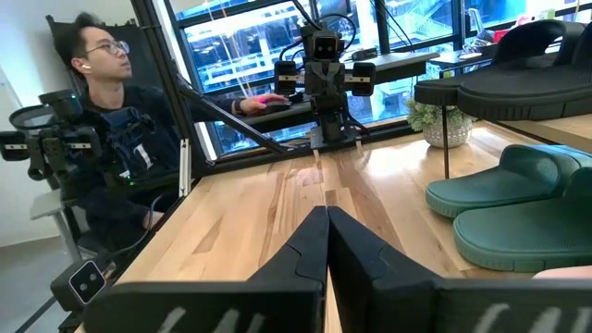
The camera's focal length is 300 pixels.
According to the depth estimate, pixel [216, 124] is 87.5cm from the camera.
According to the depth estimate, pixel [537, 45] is 36.9cm from the camera.
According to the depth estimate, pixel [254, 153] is 82.6cm from the camera.
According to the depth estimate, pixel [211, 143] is 84.1cm from the camera.
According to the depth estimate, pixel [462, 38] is 303.5cm from the camera.
